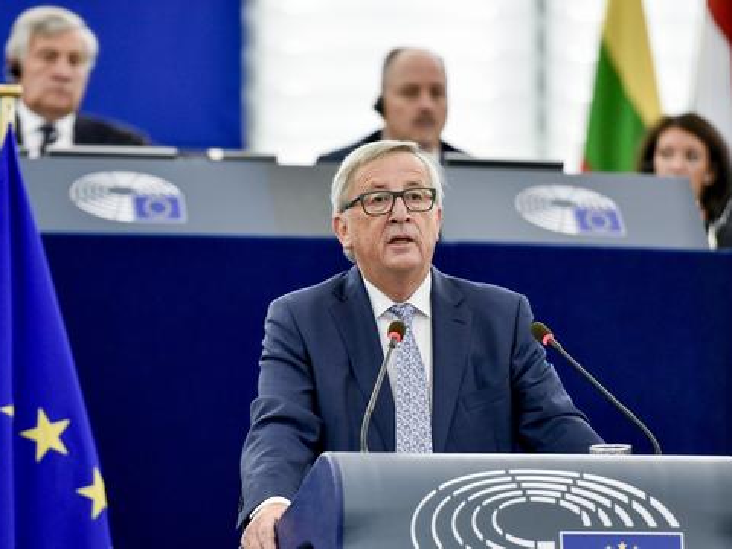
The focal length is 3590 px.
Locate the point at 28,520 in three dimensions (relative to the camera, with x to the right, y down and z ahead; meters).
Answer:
(-0.75, 0.55, 7.96)

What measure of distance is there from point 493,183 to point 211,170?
2.76ft

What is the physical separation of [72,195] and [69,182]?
0.10m

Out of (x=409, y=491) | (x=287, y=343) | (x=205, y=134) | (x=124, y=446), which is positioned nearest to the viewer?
(x=409, y=491)

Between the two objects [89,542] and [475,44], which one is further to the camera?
[475,44]

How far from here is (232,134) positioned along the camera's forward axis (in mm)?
18044

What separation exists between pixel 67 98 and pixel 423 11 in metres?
7.52

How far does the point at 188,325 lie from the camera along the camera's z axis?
929 cm

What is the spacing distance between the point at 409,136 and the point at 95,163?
1859 millimetres

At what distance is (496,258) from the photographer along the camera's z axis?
9.50 metres

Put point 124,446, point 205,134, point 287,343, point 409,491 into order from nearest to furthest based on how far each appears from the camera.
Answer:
point 409,491 → point 287,343 → point 124,446 → point 205,134

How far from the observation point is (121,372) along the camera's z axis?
922cm

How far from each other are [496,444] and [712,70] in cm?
712

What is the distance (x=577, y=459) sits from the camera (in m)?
5.68

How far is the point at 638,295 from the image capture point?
964 centimetres

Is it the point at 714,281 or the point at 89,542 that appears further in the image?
the point at 714,281

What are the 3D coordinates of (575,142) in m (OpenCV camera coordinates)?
(1.13, -0.71, 19.38)

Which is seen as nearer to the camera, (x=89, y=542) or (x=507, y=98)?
(x=89, y=542)

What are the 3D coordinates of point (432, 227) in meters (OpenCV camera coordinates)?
(0.13, -0.09, 7.16)

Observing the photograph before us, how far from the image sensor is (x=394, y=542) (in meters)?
5.39

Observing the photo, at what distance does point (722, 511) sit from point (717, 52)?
27.9ft

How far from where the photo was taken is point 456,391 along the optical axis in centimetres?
706

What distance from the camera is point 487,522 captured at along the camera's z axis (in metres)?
5.48
